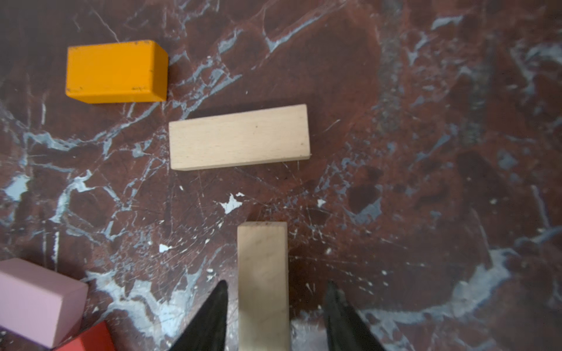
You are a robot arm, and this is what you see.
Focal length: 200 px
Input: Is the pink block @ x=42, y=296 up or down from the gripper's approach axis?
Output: The gripper should go down.
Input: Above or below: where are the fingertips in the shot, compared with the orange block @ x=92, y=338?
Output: The fingertips appear above the orange block @ x=92, y=338 in the shot.
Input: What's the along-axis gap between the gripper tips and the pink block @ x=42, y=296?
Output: Looks like 0.014 metres.
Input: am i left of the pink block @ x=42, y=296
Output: nope
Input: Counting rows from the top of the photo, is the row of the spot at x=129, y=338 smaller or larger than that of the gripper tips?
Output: The row number is larger for the spot at x=129, y=338.
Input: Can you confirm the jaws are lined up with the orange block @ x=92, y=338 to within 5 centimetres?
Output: nope
